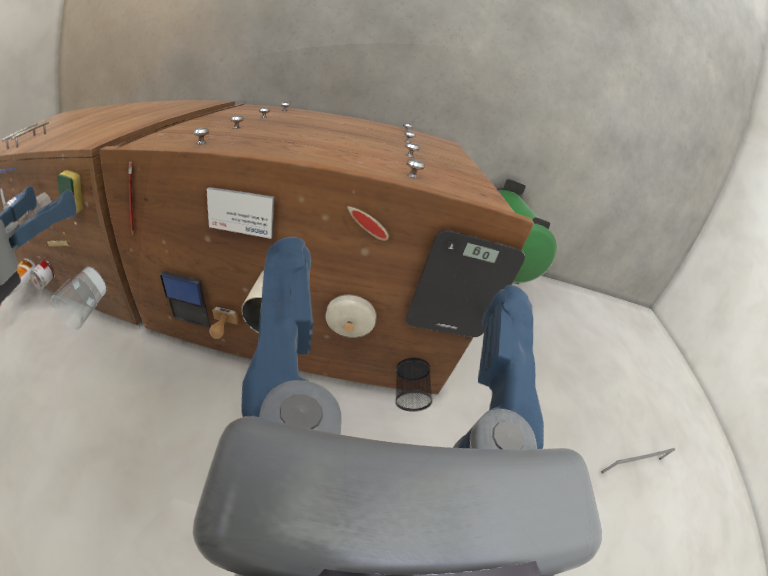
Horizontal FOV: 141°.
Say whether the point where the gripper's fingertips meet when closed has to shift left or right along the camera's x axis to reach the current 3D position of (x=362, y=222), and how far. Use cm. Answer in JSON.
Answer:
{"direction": "left", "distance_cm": 4.2}

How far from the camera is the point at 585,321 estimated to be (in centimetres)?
125.9

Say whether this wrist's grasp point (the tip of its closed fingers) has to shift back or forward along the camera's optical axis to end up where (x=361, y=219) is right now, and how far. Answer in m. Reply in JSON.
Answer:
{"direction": "forward", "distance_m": 0.371}

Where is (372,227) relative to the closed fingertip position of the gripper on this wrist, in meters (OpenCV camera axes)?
(-0.026, -0.097, 0.379)

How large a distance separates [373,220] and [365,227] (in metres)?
0.018

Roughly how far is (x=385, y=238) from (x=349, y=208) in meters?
0.079

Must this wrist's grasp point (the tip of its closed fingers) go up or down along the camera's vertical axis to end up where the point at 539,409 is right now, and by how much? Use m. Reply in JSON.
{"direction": "down", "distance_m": 0.037}

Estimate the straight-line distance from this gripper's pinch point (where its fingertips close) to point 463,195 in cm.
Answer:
46.0

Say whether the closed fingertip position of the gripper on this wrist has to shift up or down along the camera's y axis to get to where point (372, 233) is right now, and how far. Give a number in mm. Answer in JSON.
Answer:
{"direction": "up", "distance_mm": 88}

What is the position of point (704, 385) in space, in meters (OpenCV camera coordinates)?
(1.822, 0.554, 1.028)

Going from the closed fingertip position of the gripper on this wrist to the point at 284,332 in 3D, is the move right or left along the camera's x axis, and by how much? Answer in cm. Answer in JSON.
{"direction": "left", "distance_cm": 3.4}

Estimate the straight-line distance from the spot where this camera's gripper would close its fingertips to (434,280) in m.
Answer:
0.430

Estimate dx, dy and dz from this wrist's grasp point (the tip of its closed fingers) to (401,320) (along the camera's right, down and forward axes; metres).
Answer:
(0.028, 0.068, 0.509)

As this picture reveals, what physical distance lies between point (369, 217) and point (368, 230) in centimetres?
2.4

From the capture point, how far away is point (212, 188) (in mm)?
462

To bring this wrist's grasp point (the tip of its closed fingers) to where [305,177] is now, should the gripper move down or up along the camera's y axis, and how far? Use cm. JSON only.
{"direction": "up", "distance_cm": 17.1}

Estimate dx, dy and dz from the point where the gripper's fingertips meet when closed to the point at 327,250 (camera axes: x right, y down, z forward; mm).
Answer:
(-107, -64, 415)

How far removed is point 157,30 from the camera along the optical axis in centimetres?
77.2

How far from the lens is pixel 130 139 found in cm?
51.8

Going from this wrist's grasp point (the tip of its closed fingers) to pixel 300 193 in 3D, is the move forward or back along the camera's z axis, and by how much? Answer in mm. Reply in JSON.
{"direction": "forward", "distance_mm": 350}
